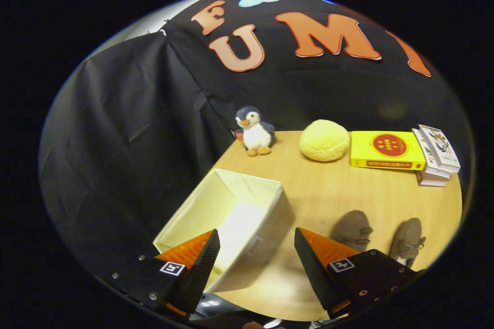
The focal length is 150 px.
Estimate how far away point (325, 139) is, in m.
0.41
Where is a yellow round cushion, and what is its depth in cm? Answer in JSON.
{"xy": [325, 135], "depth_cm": 41.4}
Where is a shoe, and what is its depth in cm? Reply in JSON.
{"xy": [352, 230], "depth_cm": 27.3}
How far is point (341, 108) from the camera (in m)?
0.52
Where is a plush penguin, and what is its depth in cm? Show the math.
Location: (258, 130)
Edge pixels: (243, 135), (270, 124)
Span in pixels = √((270 - 243)² + (135 - 124)²) = 29 px
Actual span ≈ 12.2 cm
Depth = focal length · actual span / span in pixels = 150 · 12.2 / 29 = 63.1 cm
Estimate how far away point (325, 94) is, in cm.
51.4
